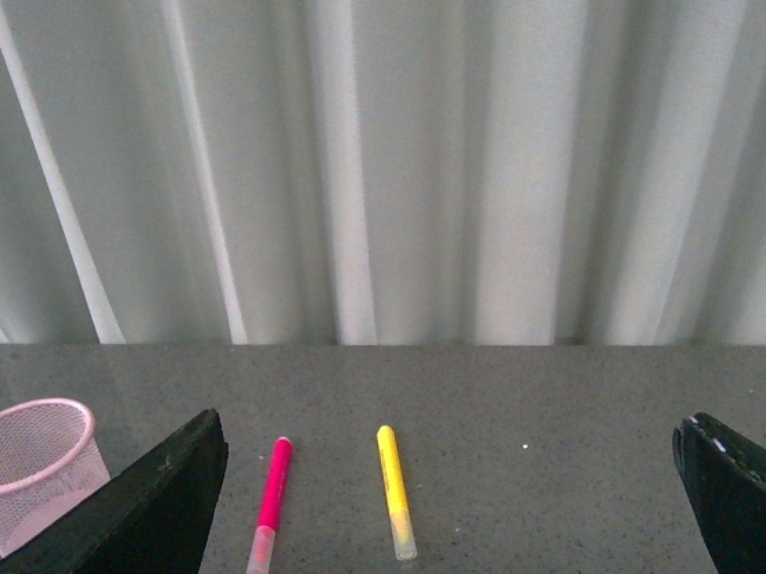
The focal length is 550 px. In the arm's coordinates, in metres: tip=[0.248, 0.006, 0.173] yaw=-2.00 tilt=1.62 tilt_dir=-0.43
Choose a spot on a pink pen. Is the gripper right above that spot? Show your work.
Pink pen: pixel (268, 519)
Spot straight below the gripper: below the picture
Offset right in the picture ≈ -0.116 m
Offset up in the picture ≈ 0.220 m
Picture right, in the arm's axes = (cos(yaw), sin(yaw)) = (cos(-2.00), sin(-2.00)) = (-0.416, -0.909)
Picture up, in the arm's axes = (-sin(yaw), cos(yaw)) = (0.909, -0.416)
Move = offset right · picture right + offset up · picture up = -0.116 · (-0.416, -0.909) + 0.220 · (0.909, -0.416) = (0.248, 0.014) m
Target = tip + move = (0.248, 0.006) + (0.248, 0.014) = (0.496, 0.020) m
Length of the move = √(0.248² + 0.014²) = 0.248 m
Lined up (within 0.02 m)? 0.248 ≥ 0.02, so no
